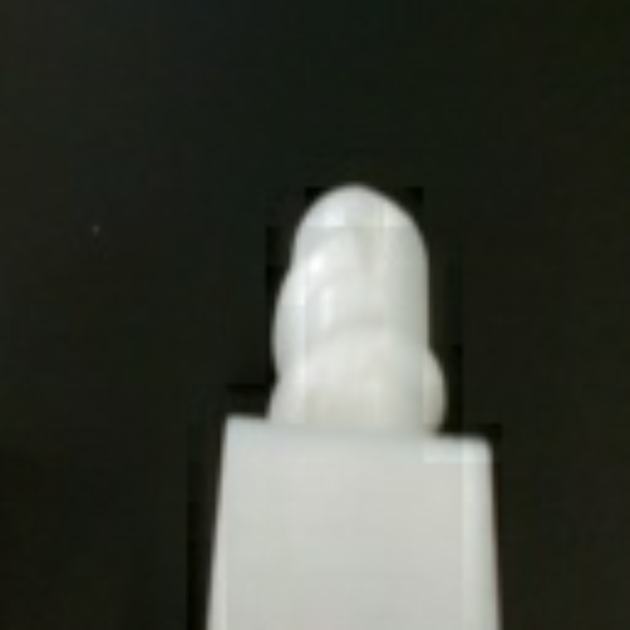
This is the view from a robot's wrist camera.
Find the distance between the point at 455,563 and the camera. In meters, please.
Around 0.083 m.
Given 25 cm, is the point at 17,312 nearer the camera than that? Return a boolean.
True
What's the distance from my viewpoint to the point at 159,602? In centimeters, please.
Around 11.5 cm.
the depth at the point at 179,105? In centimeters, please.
The camera is 14.9 cm from the point at 179,105.
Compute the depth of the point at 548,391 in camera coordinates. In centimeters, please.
12.6 cm, roughly.
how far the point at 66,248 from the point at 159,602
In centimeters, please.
4.3 cm
